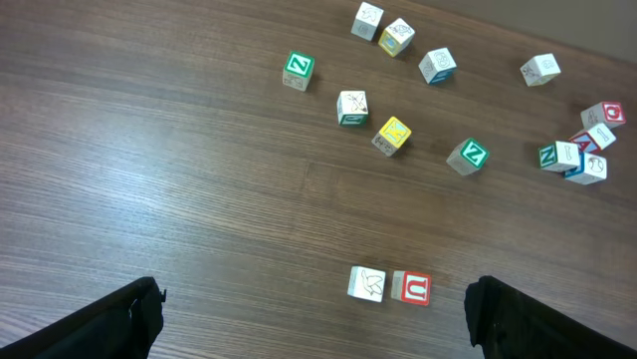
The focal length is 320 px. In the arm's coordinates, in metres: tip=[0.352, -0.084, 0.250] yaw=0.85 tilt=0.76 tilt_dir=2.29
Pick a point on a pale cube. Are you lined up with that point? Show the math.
Pale cube: pixel (363, 20)
Where the gripper would land if lowered vertically: (285, 284)
Offset right in the image ≈ 0.086 m
Offset up in the image ≈ 0.325 m
Image right, in the arm's axes = (cos(yaw), sin(yaw)) = (cos(0.85), sin(0.85)) = (0.660, 0.751)
Image up, in the arm's axes = (-sin(yaw), cos(yaw)) = (-0.751, 0.660)
Move = offset right · image right + offset up · image up = 0.086 · (0.660, 0.751) + 0.325 · (-0.751, 0.660) = (-0.187, 0.279) m
Target = tip + move = (0.352, -0.084) + (-0.187, 0.279) = (0.165, 0.195) m
Distance to move = √((-0.187)² + 0.279²) = 0.336 m
Lined up (within 0.02 m)? 0.336 ≥ 0.02, so no
